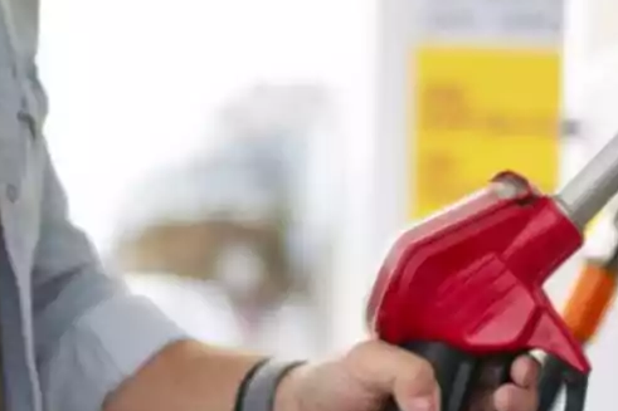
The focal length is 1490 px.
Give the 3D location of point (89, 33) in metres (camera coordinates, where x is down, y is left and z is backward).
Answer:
(-0.33, 0.42, -2.88)

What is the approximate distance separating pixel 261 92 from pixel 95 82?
1.20 ft

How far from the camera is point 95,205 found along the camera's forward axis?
293cm

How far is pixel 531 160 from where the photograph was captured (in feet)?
9.21

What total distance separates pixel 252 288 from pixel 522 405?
8.07ft

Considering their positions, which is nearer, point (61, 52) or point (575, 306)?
point (575, 306)

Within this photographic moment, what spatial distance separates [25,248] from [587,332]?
37 centimetres

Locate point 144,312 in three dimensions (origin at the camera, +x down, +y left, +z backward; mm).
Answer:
(78, 120, -1085)

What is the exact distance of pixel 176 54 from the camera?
2.97 m

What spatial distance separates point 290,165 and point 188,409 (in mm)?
2202

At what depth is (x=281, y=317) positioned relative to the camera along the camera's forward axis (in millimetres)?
3200

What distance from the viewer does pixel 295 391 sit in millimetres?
959

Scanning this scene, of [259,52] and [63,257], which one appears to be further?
[259,52]

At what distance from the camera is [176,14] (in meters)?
2.94

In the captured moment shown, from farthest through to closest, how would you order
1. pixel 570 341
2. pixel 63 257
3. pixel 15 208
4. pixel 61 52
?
pixel 61 52 → pixel 63 257 → pixel 15 208 → pixel 570 341

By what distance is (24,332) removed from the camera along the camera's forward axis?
0.95 meters

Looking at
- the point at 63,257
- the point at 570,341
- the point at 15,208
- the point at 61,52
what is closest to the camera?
the point at 570,341

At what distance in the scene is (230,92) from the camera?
3043 millimetres

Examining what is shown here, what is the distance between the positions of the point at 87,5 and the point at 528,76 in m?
0.85

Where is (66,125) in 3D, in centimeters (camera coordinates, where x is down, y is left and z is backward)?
(-15, 47, -287)

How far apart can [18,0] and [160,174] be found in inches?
75.4

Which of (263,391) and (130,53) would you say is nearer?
(263,391)

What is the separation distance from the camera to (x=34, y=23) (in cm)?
113
